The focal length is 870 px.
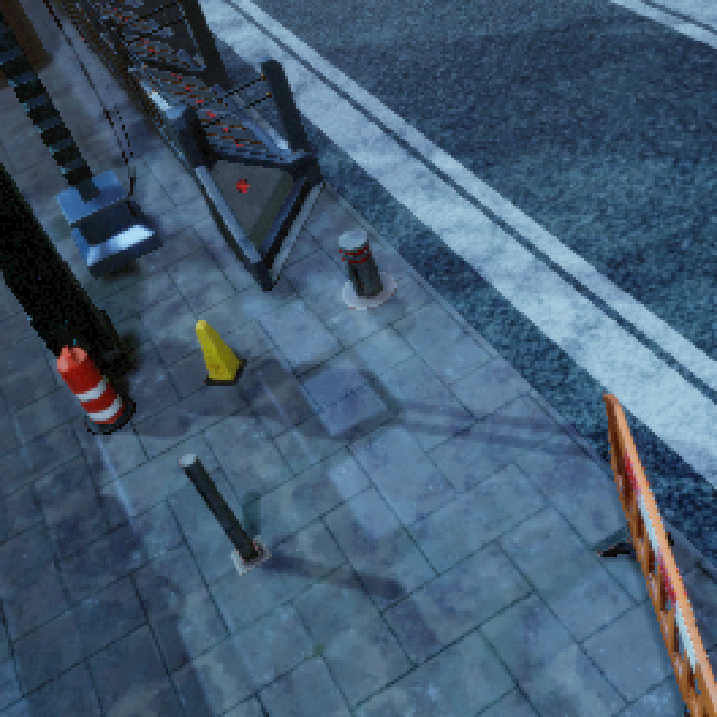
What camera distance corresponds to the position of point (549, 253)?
6.92 m

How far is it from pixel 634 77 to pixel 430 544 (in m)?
5.34

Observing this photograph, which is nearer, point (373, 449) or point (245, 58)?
point (373, 449)

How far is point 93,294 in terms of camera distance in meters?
8.04

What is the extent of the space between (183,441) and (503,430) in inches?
93.8

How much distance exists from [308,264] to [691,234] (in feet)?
10.4

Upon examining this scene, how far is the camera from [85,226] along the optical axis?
796 cm

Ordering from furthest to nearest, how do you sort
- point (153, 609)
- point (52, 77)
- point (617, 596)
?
point (52, 77)
point (153, 609)
point (617, 596)

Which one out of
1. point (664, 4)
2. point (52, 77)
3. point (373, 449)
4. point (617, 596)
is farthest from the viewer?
point (52, 77)

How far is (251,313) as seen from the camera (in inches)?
288

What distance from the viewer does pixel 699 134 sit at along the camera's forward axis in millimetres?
7483

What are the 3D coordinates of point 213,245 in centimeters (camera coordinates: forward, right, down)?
(810, -132, -104)

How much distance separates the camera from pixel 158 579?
573 cm

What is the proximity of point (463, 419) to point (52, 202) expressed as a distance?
5532 mm

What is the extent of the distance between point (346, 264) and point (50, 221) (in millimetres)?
3816

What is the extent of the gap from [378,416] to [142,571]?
1.90m

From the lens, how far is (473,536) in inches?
211

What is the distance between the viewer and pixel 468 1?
10.2 meters

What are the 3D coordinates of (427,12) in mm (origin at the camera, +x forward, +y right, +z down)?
(10237, 839, -4084)

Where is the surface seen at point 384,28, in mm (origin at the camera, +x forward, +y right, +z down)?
(10216, 326, -3874)

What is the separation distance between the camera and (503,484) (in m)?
5.56

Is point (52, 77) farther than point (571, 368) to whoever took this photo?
Yes

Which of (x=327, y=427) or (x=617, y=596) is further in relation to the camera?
(x=327, y=427)
